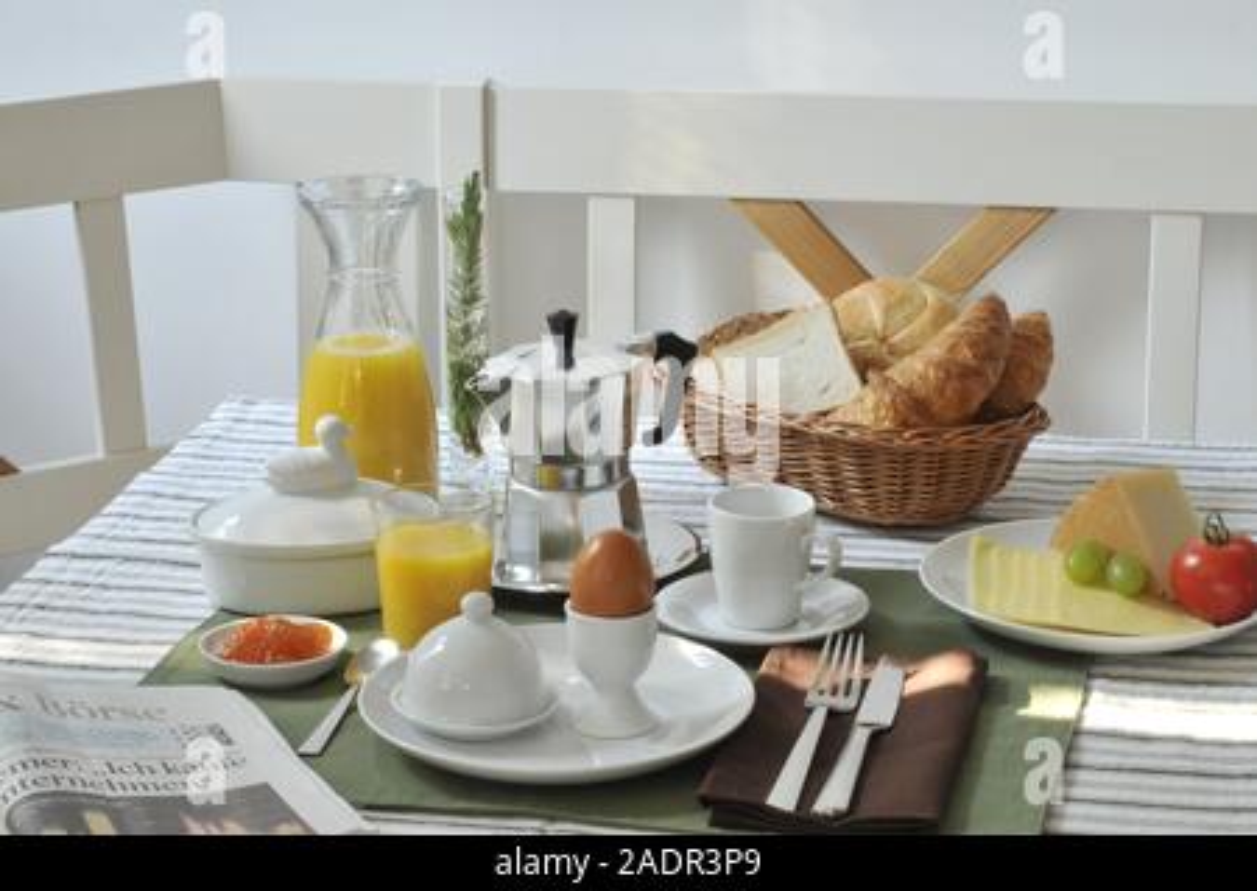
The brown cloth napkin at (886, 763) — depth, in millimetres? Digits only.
1747
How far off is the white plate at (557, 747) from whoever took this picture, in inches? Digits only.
69.2
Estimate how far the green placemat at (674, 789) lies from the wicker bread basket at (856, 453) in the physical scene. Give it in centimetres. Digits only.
41.4
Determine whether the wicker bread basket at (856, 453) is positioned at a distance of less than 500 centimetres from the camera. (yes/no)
Yes
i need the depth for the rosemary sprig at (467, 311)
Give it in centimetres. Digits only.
216.8
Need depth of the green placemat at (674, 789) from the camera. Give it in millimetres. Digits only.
1734
